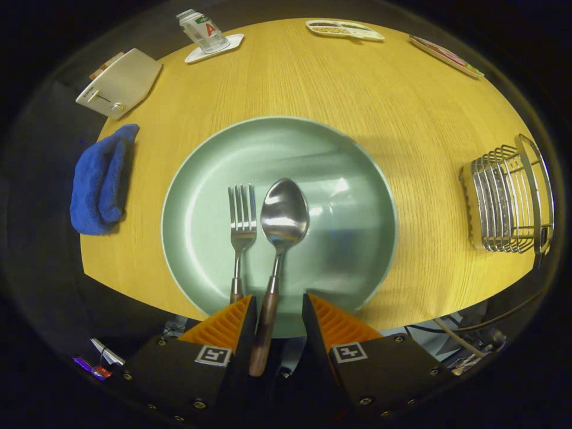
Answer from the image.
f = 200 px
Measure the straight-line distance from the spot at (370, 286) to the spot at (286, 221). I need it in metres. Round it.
Somewhere around 0.08 m.

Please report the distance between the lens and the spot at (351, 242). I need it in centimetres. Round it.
Close to 14 cm.

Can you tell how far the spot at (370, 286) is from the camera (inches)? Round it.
The depth is 5 in.

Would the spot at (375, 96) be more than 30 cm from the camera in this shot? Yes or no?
No

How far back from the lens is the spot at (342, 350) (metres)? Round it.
Around 0.06 m.

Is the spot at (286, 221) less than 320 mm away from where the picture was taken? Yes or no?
Yes

